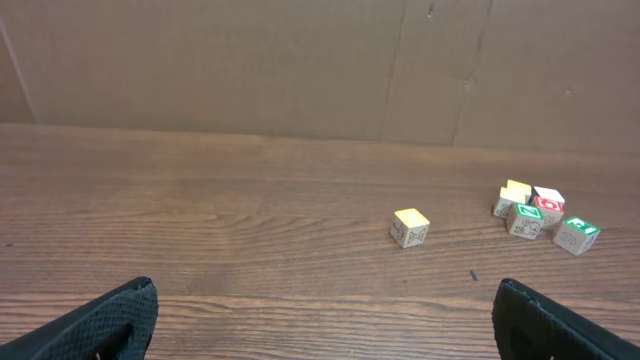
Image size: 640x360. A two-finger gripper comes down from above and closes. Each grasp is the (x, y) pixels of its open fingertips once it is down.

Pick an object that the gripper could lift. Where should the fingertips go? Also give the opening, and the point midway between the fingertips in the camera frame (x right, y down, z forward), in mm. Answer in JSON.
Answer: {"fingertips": [[554, 247], [596, 240]], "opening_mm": 67, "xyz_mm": [306, 76, 388]}

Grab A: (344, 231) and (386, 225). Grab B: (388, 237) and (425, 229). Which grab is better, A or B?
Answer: B

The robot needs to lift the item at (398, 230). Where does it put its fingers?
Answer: [[389, 218], [429, 249]]

